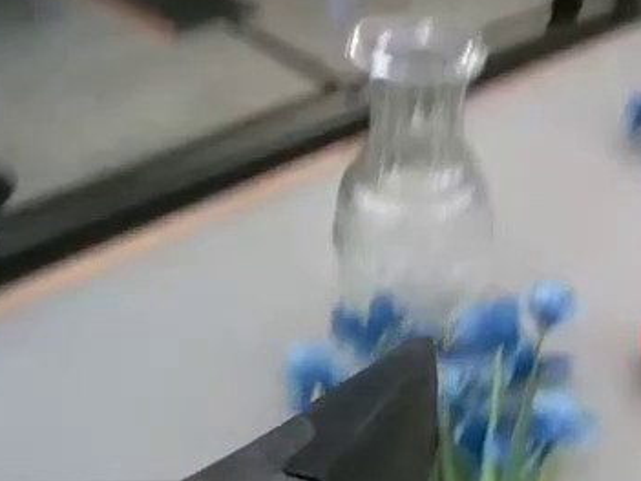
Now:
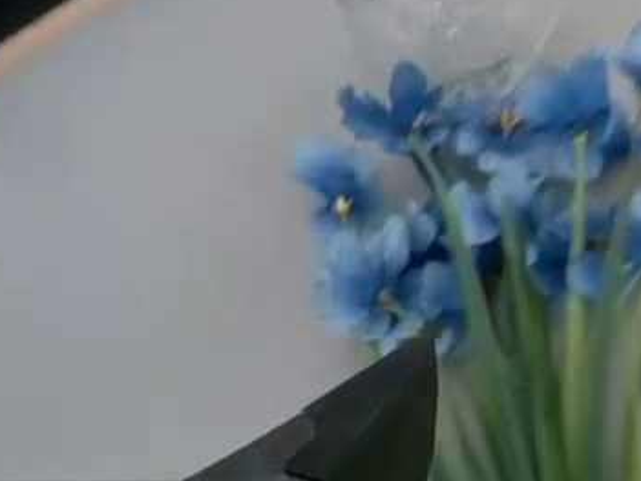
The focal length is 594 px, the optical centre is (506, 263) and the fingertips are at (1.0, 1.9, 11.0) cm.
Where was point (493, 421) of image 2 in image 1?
out of view
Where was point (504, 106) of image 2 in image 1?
[446, 332]
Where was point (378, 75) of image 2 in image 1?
[358, 299]
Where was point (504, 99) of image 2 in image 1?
[446, 327]
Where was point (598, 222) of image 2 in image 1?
[508, 414]
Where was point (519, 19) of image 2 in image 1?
[462, 275]
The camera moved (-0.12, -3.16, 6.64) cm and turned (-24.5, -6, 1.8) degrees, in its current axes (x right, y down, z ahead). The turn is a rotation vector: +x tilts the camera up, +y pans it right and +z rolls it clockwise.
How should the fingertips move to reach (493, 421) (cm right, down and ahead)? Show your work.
In image 1: out of view, so can't triangulate
Depth ≈ 16.7 cm
Right of the camera = (x − centre x) × depth ÷ focal length = (493 − 506) × 16.7 ÷ 594 = -0.4 cm
Down from the camera = (y − centre y) × depth ÷ focal length = (421 − 263) × 16.7 ÷ 594 = 4.4 cm
Offset = (right, down, depth) − fingertips = (-0.4, 4.4, 16.7) − (1.0, 1.9, 11.0) = (-1.4, 2.5, 5.7) cm
Between the fingers? no
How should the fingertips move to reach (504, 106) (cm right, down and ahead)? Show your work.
In image 1: (446, 332)
Lens distortion: small
With the camera's turn undone = (446, 332) rotated by (24.5, 6, -1.8) degrees = (506, 73)
Disparity in y = 73 − 106 = -33 px
Pixels from centre = 73 − 263 = -190 px
Depth = (focal length × move down − pixels from centre × move ahead) ÷ disparity = (594 × (-3.16) − (-190) × 6.64) ÷ (-33) = (-1877.04 − (-1261.6)) ÷ (-33) = -615.44 ÷ (-33) = 18.6 cm
Right of the camera = (x − centre x) × depth ÷ focal length = (504 − 506) × 18.6 ÷ 594 = -0.1 cm
Down from the camera = (y − centre y) × depth ÷ focal length = (106 − 263) × 18.6 ÷ 594 = -4.9 cm
Offset = (right, down, depth) − fingertips = (-0.1, -4.9, 18.6) − (1.0, 1.9, 11.0) = (-1.1, -6.8, 7.6) cm
Between the fingers? no
